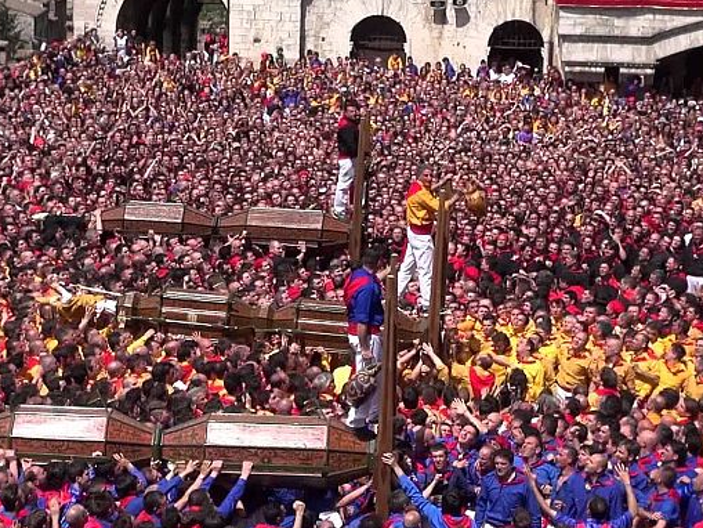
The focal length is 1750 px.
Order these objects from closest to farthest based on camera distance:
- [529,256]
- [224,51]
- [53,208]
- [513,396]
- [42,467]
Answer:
[42,467] < [513,396] < [529,256] < [53,208] < [224,51]

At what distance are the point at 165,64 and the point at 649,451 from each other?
1034 inches

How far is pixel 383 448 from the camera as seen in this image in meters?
13.0

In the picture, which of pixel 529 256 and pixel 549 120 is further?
pixel 549 120

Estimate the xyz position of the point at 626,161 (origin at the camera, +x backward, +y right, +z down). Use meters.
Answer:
(-28.08, 4.38, -1.64)

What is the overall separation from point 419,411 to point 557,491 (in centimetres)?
239

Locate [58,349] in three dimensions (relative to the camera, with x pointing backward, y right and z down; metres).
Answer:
(-16.92, -2.83, 0.82)

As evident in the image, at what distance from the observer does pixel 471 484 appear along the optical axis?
43.2 ft

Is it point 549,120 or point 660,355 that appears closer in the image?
point 660,355

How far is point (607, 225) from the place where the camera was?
2239cm

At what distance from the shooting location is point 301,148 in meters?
28.6

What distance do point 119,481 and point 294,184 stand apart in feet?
41.8

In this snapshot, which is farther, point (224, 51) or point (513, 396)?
point (224, 51)

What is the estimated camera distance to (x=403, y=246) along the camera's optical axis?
20868mm

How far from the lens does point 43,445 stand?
13.9m

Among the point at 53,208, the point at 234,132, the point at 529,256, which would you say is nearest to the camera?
the point at 529,256

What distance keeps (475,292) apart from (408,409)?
3.97 m

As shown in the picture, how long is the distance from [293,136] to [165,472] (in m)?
16.9

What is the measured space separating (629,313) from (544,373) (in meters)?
1.79

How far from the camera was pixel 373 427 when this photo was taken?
45.8ft

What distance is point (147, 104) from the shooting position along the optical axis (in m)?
33.5

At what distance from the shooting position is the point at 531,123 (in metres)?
33.0

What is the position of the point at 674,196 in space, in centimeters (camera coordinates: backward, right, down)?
(-2468, 452, -94)
